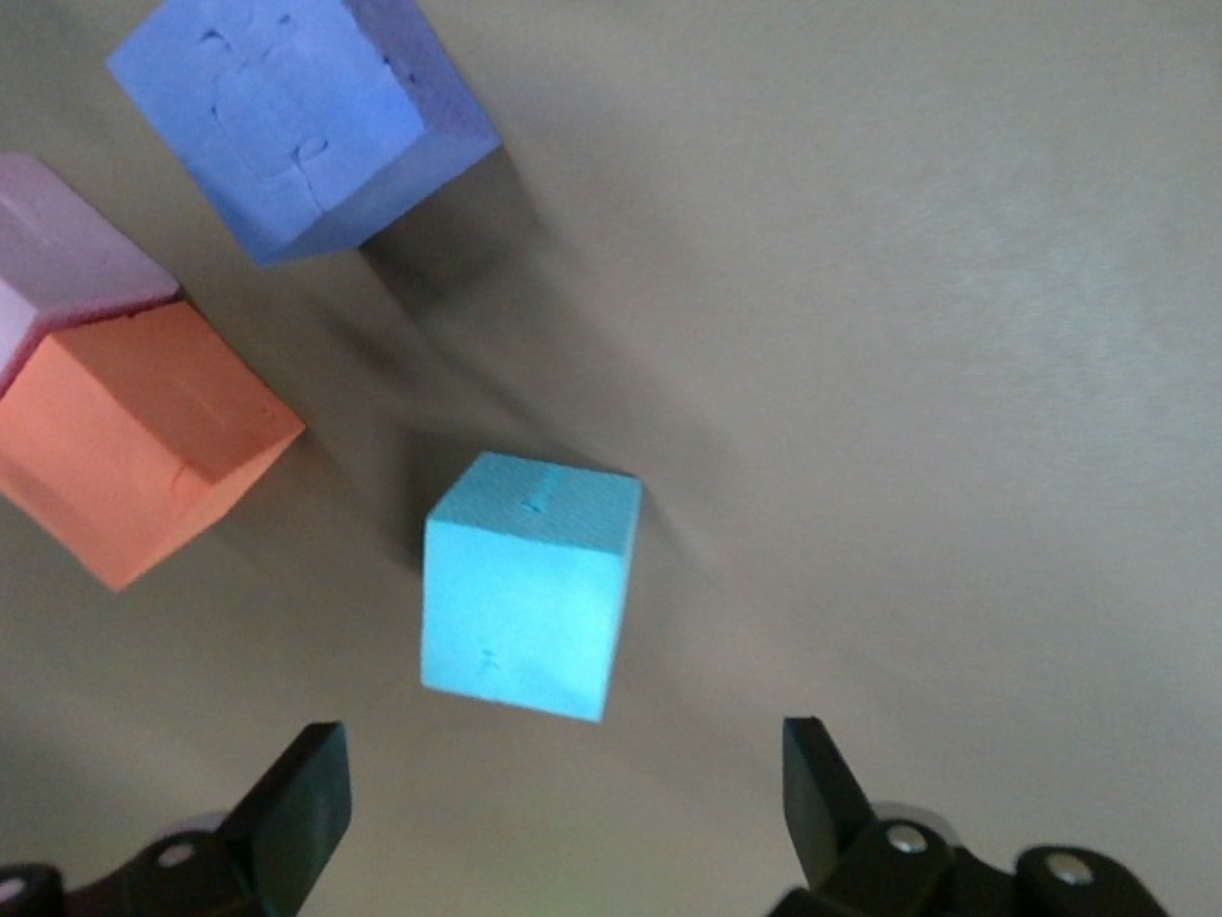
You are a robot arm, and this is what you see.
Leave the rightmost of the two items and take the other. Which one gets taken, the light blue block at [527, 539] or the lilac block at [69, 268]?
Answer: The lilac block.
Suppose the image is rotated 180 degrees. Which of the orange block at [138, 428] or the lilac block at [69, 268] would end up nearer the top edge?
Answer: The orange block.
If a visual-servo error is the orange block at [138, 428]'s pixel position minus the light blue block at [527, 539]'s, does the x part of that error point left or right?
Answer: Left.
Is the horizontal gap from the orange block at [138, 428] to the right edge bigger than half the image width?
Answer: Yes.
